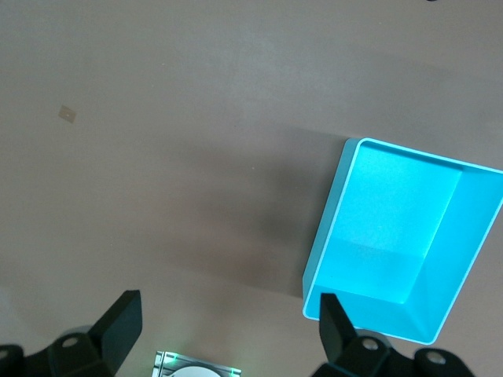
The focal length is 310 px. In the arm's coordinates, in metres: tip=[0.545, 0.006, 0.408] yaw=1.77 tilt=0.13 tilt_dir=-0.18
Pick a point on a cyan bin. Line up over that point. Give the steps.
Cyan bin: at (322, 244)
Spot straight below the gripper: (256, 169)
Gap right in the image ≈ 0.111 m
Gap up in the image ≈ -0.109 m
Image right, in the arm's axes = (cos(yaw), sin(yaw)) = (cos(1.77), sin(1.77)) = (-0.198, 0.980)
Image up, in the arm's axes = (-sin(yaw), cos(yaw)) = (-0.980, -0.198)
Move = gap right × image right + gap up × image up = 0.111 × (-0.198, 0.980) + (-0.109) × (-0.980, -0.198) = (0.085, 0.130) m
New position = tip + move = (0.545, 0.006) + (0.085, 0.130) = (0.630, 0.136) m
Length of the move = √(0.085² + 0.130²) = 0.155 m
Lined up before the move (within 0.02 m)? 0.155 ≥ 0.02, so no
